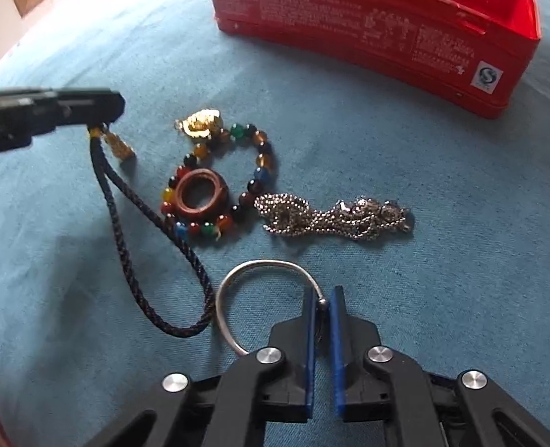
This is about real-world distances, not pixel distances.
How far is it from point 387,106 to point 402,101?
1.2 cm

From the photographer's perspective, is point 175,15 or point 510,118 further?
point 175,15

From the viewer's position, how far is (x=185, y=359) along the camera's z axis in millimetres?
126

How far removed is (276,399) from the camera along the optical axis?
0.224 feet

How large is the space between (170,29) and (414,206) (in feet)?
0.907

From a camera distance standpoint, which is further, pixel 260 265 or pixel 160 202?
pixel 160 202

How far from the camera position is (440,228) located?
0.133m

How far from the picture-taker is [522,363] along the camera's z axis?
98 millimetres

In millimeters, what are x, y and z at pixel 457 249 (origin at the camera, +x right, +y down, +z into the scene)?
(87, 13, 127)

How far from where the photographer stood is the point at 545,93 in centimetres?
16.0

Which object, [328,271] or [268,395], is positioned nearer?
[268,395]

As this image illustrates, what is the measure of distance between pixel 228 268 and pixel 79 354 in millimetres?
102

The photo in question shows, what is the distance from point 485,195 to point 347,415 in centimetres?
13.4

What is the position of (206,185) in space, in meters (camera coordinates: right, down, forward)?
(-0.037, -0.020, 0.160)

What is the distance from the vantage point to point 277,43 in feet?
0.682

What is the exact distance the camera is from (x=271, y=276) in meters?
0.137

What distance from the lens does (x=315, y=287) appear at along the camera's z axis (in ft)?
0.431
